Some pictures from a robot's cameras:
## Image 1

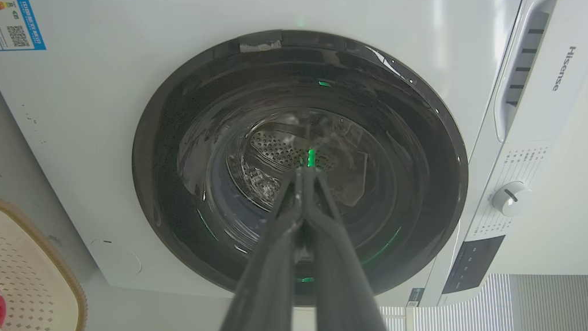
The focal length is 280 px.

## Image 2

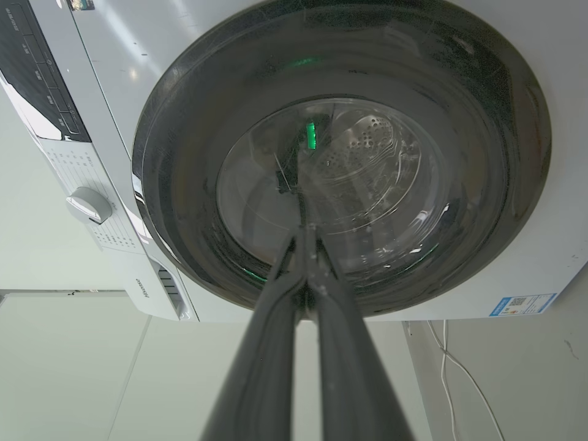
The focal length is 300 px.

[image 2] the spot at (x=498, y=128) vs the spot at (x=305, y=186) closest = The spot at (x=498, y=128)
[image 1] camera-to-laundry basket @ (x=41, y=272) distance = 0.43 m
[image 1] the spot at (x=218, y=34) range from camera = 0.36 m
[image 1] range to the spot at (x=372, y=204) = 0.49 m
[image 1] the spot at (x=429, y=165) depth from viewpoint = 0.39 m
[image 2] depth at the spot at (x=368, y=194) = 0.45 m
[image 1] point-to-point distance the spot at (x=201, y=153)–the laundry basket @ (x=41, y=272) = 0.29 m
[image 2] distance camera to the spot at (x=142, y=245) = 0.49 m
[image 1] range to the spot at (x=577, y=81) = 0.35 m
